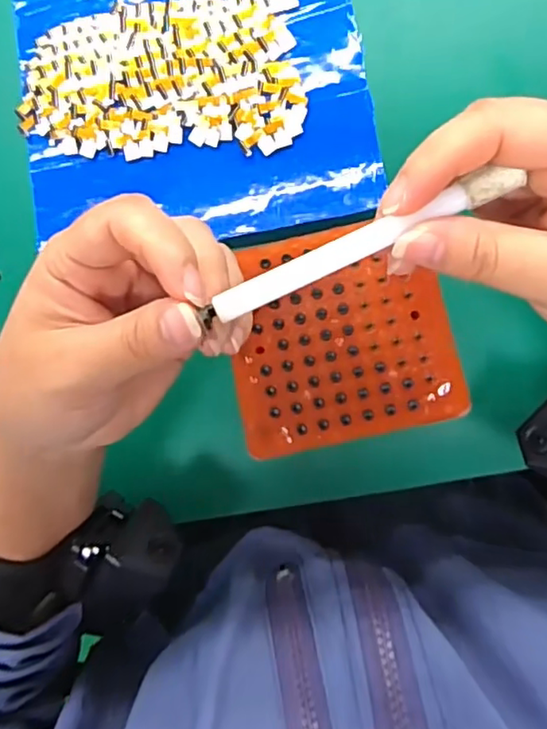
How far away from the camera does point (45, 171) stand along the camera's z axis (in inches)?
12.82

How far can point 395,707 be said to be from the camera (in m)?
0.253

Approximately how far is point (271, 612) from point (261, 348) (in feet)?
0.382

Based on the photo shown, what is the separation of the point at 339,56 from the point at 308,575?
0.861 ft

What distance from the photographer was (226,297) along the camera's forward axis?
17.3 centimetres

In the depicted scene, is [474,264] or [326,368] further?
[326,368]

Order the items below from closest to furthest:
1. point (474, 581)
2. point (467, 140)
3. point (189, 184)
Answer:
point (467, 140) < point (474, 581) < point (189, 184)

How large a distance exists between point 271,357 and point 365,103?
6.21 inches

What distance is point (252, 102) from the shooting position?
11.97 inches

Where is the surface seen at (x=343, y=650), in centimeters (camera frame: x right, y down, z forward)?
(2.8, 10.8, 26.4)

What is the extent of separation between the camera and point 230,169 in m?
0.314

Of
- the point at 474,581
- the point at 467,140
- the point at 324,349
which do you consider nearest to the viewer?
the point at 467,140

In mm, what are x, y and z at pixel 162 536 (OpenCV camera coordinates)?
(-48, 71, 287)

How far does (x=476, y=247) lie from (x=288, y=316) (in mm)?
93

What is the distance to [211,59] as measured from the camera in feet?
1.005

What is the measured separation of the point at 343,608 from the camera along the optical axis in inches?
10.91

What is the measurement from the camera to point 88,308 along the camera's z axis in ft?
0.668

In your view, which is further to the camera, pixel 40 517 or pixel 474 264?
pixel 40 517

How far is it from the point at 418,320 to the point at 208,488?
146 mm

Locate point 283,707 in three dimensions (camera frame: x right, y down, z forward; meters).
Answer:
(0.004, 0.120, 0.248)

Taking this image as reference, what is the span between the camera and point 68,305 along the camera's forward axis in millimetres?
201

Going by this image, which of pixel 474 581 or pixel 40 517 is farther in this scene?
pixel 474 581

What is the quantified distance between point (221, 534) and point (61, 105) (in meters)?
0.262
